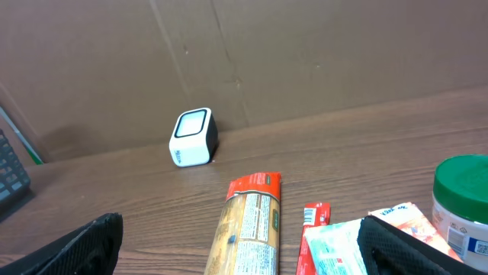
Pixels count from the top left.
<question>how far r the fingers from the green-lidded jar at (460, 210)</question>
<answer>21.0 centimeters.</answer>
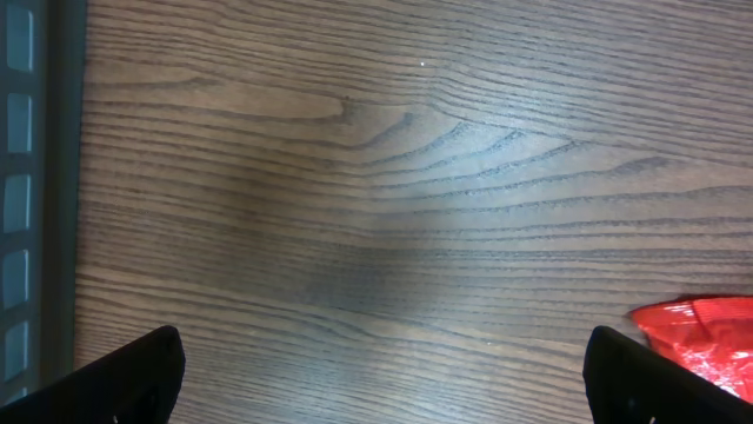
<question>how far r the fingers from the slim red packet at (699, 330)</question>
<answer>24.1 centimeters.</answer>
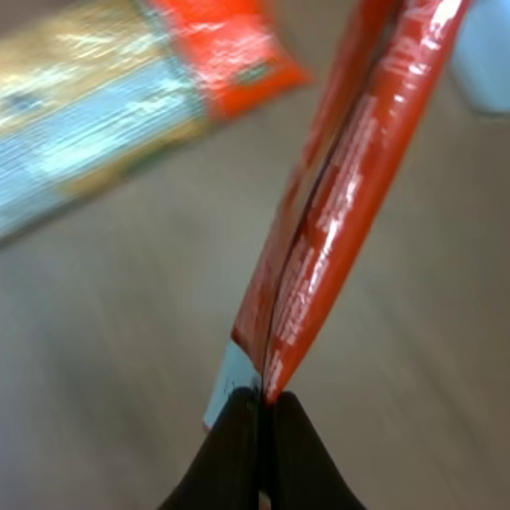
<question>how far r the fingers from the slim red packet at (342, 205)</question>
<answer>4.4 centimeters.</answer>
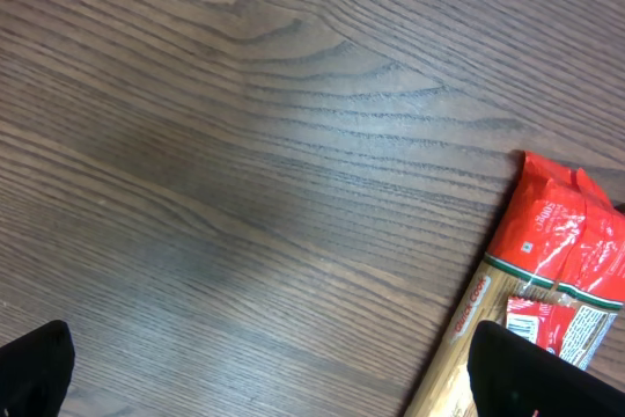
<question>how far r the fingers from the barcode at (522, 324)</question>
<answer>19.3 centimeters.</answer>
